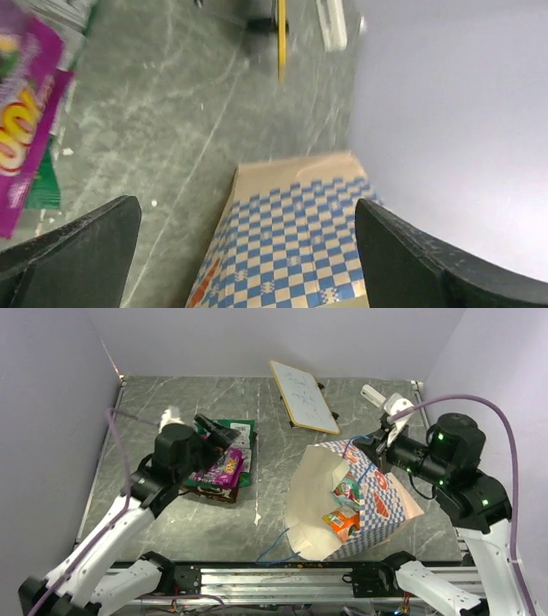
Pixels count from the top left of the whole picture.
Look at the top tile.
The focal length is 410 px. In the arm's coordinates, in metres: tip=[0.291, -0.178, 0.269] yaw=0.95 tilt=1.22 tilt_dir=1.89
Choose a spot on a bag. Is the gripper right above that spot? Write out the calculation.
Bag: at (294, 248)
Spot straight below the gripper: (26, 187)
Error right in the image ≈ 0.187 m
Error up in the image ≈ -0.063 m
Image right, in the arm's axes = (cos(yaw), sin(yaw)) = (cos(0.95), sin(0.95)) = (0.582, 0.813)
Image up, in the arm's axes = (-sin(yaw), cos(yaw)) = (-0.813, 0.582)
Move = error right * image right + error up * image up = 0.187 * (0.582, 0.813) + (-0.063) * (-0.813, 0.582) = (0.160, 0.115) m
Target = tip + move = (0.291, -0.178) + (0.160, 0.115) = (0.451, -0.063) m
Distance to move = sqrt(0.160^2 + 0.115^2) = 0.197 m
Lined up (within 0.02 m)? 0.197 >= 0.02, so no
